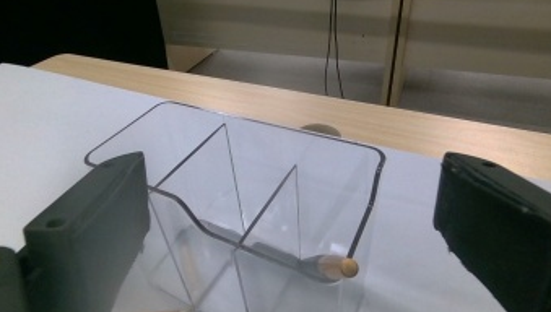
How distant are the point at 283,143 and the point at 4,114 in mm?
415

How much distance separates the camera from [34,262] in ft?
0.20

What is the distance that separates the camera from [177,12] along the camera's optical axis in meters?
1.66

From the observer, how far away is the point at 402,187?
0.27 metres

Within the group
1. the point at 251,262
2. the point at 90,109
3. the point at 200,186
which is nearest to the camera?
the point at 251,262

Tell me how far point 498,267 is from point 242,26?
161.5 centimetres

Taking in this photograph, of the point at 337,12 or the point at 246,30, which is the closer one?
the point at 337,12

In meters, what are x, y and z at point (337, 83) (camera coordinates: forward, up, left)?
(1.705, 0.349, -0.295)

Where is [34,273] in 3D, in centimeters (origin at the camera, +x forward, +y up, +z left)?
(6.2, -2.1, 4.3)

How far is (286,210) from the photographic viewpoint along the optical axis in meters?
0.18

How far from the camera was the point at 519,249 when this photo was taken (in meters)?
0.07

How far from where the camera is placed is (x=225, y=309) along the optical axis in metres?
0.18

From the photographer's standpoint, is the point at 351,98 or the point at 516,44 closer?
the point at 516,44

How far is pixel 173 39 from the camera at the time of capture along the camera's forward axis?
1777 millimetres

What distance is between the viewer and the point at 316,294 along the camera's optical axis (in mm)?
130

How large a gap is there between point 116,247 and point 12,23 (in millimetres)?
1269

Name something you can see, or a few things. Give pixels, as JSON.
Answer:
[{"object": "pencil", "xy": [306, 264]}]

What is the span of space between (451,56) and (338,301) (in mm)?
1398
